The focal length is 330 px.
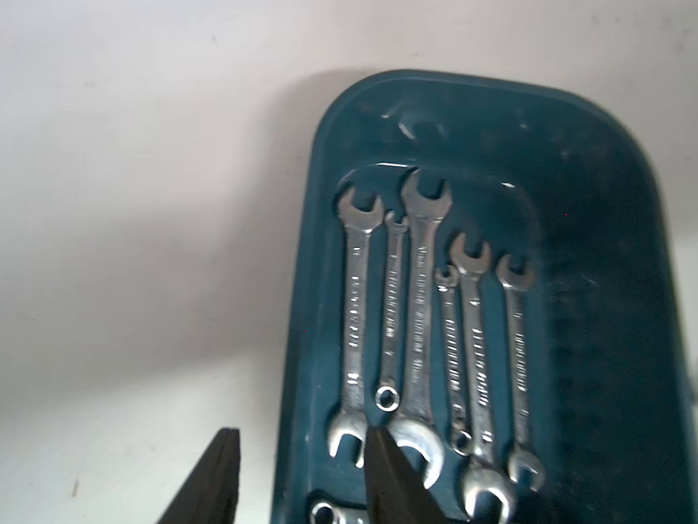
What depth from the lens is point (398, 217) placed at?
0.716ft

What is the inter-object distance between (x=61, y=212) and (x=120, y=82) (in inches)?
3.73

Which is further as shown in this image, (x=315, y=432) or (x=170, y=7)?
(x=170, y=7)

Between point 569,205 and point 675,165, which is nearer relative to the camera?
point 569,205

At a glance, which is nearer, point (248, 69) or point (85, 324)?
point (85, 324)

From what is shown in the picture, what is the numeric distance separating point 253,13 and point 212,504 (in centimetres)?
28.4

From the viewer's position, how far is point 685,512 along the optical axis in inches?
5.77

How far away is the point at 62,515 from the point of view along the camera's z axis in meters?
0.156

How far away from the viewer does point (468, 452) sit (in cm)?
19.6

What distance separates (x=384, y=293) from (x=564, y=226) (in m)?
0.112

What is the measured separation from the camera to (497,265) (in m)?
0.223

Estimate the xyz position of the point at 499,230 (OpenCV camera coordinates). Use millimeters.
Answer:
(96, -20, 228)

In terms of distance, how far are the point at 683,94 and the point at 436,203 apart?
0.220 meters

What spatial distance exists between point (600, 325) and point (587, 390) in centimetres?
3.3

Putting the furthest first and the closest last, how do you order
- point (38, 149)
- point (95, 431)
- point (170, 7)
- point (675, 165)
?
1. point (675, 165)
2. point (170, 7)
3. point (38, 149)
4. point (95, 431)

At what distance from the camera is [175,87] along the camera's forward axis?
21.4cm

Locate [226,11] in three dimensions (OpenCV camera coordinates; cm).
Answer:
(-9.3, -17.7, 23.4)

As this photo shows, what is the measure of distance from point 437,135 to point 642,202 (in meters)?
0.100

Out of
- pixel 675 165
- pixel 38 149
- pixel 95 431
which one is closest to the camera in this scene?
pixel 95 431

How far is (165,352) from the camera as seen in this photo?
0.181 meters

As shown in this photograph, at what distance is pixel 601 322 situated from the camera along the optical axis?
18.6 centimetres

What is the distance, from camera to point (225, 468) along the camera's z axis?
0.075 metres

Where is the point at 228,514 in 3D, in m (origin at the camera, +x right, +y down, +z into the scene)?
(-0.031, 0.060, 0.080)
